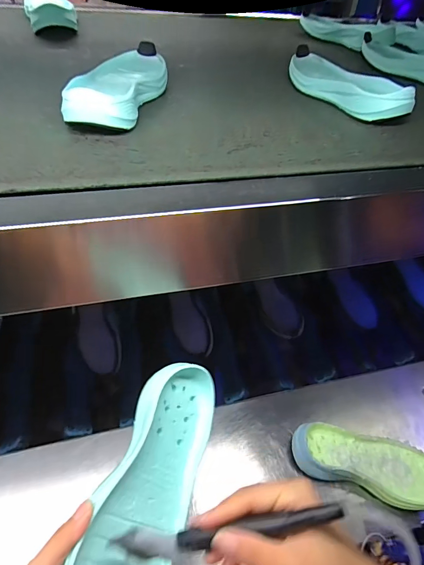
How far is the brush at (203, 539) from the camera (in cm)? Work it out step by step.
Edge pixels: (111, 543), (344, 515)
Physical span parallel to the image plane ~ 16.4 cm
Span in pixels = sqrt((344 - 111)**2 + (543 - 515)**2) = 235 px
Focal length ~ 360 px
Distance = focal length * physical span / span in pixels = 360 * 16.4 / 235 = 25.1 cm
